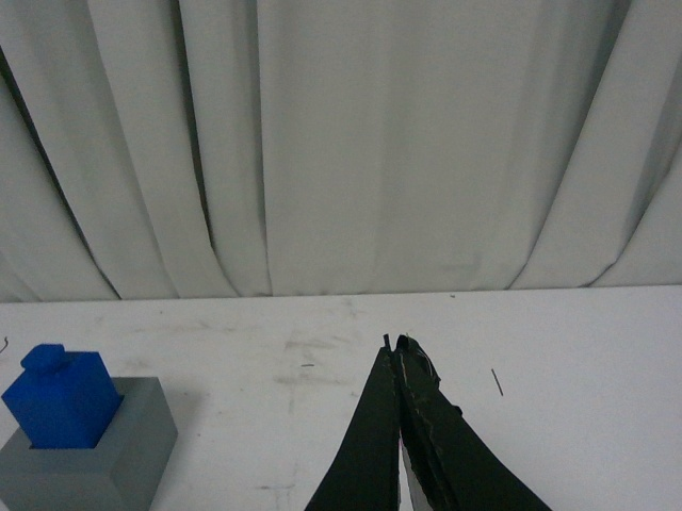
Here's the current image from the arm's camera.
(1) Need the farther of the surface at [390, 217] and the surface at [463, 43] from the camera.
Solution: the surface at [390, 217]
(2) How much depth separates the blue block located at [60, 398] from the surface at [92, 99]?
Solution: approx. 13.4 centimetres
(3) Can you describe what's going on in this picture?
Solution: A black gripper reaches in from the bottom over a scuffed white surface. At the lower left, a blue block with a knob on it sits on a grey block. Pale grey curtains hang across the background.
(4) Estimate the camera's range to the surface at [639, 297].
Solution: approx. 58.8 centimetres
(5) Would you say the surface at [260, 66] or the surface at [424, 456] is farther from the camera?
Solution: the surface at [260, 66]
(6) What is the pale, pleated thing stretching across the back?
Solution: It is a curtain.
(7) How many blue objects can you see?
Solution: There is one blue object.
